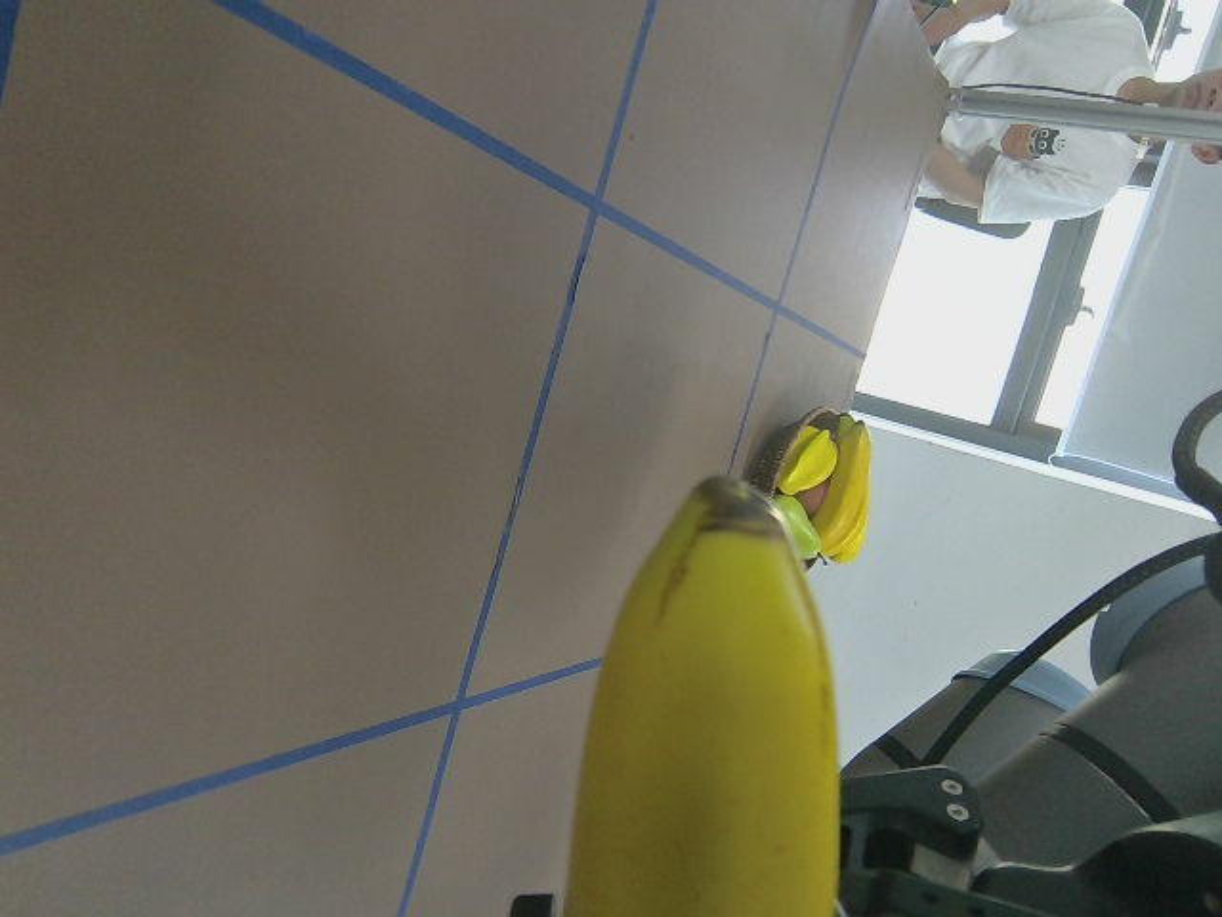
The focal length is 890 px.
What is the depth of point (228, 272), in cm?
42.2
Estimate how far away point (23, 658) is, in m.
0.39
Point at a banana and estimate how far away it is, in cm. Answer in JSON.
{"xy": [711, 765], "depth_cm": 12.2}
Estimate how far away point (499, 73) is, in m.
0.53
